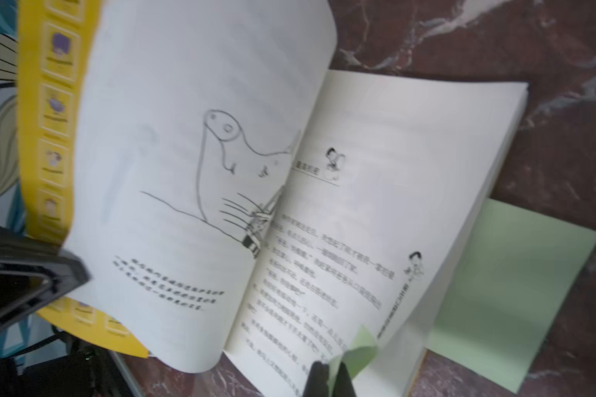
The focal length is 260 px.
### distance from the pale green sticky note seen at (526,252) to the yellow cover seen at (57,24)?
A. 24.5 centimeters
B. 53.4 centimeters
A.

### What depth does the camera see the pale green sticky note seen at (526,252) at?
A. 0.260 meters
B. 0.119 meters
B.

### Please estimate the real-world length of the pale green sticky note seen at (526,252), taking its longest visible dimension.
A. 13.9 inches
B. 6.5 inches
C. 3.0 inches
C.

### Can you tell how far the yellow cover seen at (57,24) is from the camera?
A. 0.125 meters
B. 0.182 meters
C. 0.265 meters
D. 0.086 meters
A.

